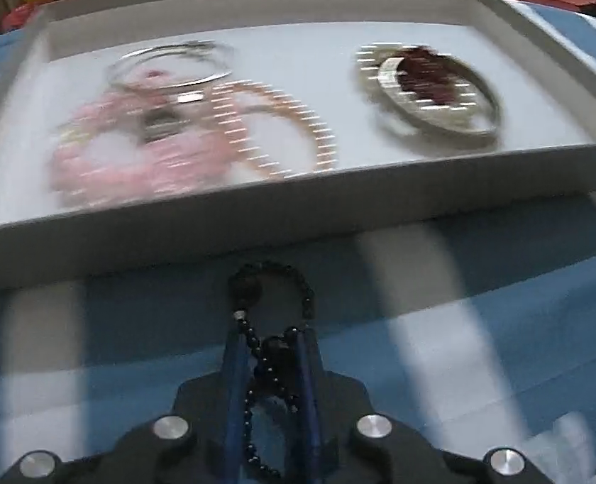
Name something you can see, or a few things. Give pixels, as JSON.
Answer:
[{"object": "black bead chain", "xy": [273, 301]}]

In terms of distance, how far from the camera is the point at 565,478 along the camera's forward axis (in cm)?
10.4

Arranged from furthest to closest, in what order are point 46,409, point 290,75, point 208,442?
point 290,75, point 46,409, point 208,442

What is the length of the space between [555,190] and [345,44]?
0.502 ft

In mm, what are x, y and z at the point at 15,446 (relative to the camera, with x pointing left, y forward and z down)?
(83, 100, 62)

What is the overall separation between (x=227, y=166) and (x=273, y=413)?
0.323 feet

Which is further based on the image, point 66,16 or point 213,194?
point 66,16

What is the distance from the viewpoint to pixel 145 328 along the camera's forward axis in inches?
5.08

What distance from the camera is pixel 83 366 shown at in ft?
0.390

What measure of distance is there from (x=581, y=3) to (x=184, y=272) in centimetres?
153.4

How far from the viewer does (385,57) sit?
0.230m

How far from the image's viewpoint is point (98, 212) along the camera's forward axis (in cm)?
11.3

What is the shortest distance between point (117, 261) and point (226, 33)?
0.182 m

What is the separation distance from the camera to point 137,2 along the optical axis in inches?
9.48

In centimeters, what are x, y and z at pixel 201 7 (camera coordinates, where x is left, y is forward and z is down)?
(6.2, 25.3, -15.5)

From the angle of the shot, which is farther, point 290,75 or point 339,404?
point 290,75

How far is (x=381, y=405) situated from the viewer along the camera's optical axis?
0.391 ft

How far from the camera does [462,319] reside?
0.138m
